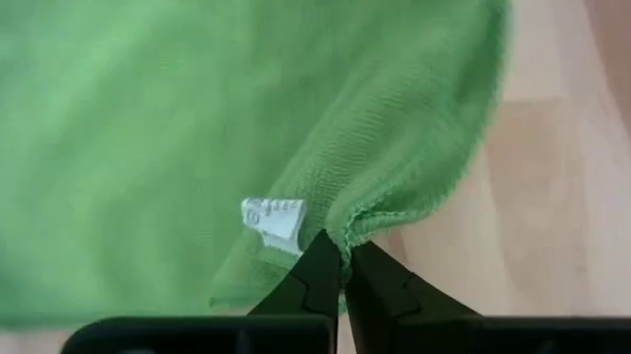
i need the depth for the point at <561, 62> around 18.5 centimeters
Give the depth of the point at <207, 109> relative to the camera. around 18.0 centimeters
Straight-line distance, the point at <143, 50> to the point at <26, 82>? around 6.5 centimeters
